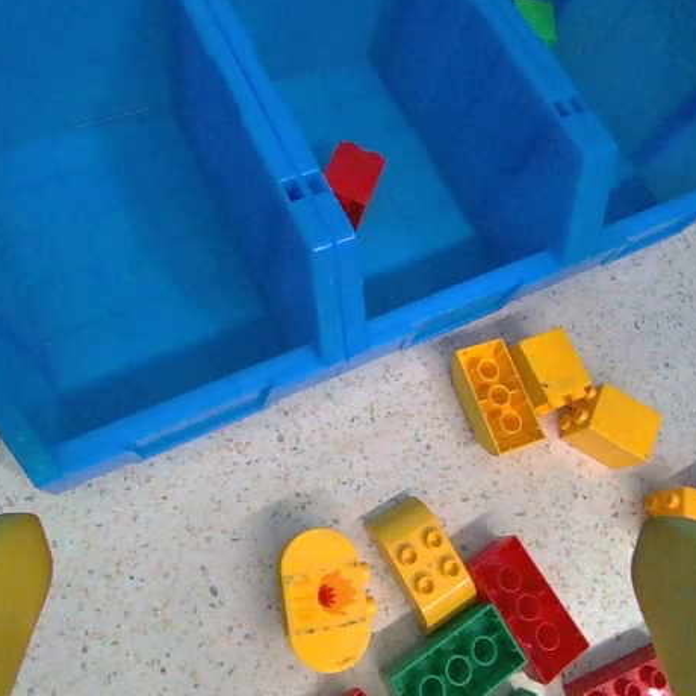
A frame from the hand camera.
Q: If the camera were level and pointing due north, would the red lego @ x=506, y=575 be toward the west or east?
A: east
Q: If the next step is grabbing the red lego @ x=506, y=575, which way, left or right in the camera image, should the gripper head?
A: right
